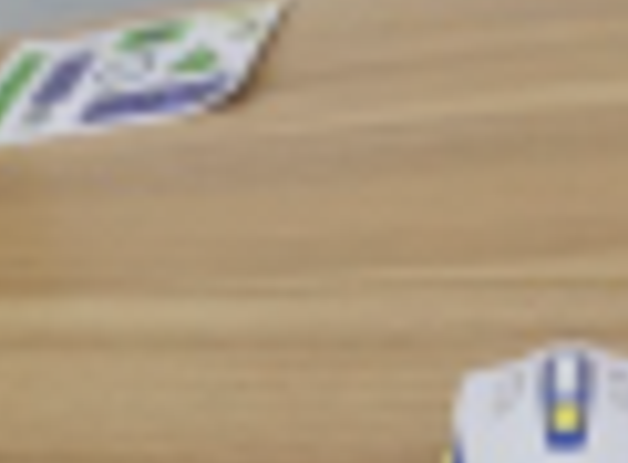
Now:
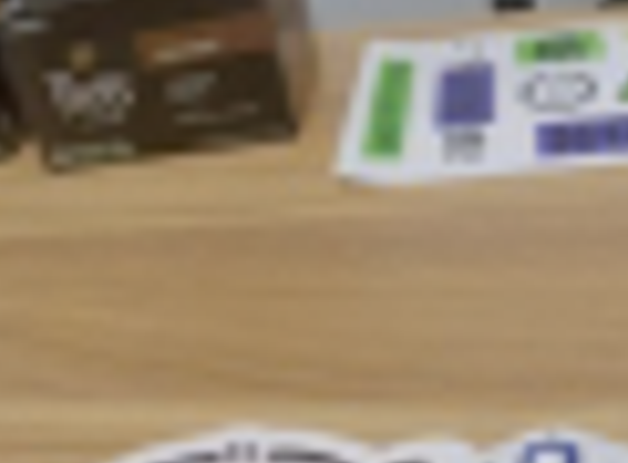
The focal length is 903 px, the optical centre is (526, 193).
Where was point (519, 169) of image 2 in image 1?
[65, 132]
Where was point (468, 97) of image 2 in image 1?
[65, 79]
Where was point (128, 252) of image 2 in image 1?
out of view
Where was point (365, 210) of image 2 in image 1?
out of view
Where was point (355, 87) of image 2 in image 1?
out of view
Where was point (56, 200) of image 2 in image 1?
out of view
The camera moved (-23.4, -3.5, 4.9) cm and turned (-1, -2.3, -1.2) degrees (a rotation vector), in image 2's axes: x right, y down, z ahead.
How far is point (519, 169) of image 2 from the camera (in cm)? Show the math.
In image 1: (65, 132)
Lens distortion: too large to triangulate
Depth by eye ≈ 40.8 cm
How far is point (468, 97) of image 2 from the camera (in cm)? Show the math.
In image 1: (65, 79)
Lens distortion: too large to triangulate
Depth by eye ≈ 46.5 cm
